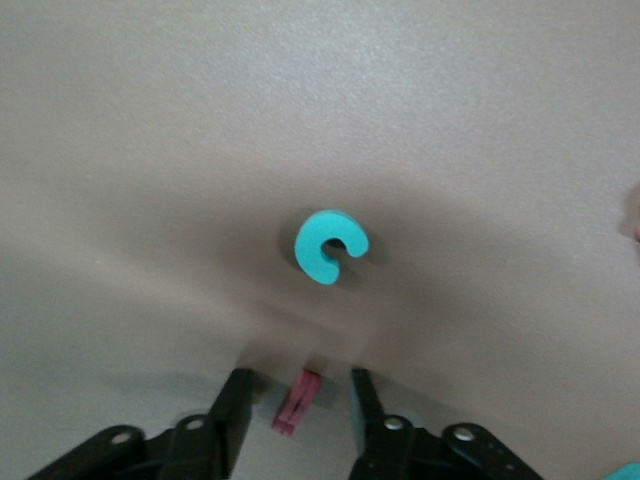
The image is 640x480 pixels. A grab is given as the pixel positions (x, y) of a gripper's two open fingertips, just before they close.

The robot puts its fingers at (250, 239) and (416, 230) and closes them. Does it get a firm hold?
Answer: Yes

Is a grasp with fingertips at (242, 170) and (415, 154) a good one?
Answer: No

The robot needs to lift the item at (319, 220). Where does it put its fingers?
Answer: [[267, 234], [398, 250]]

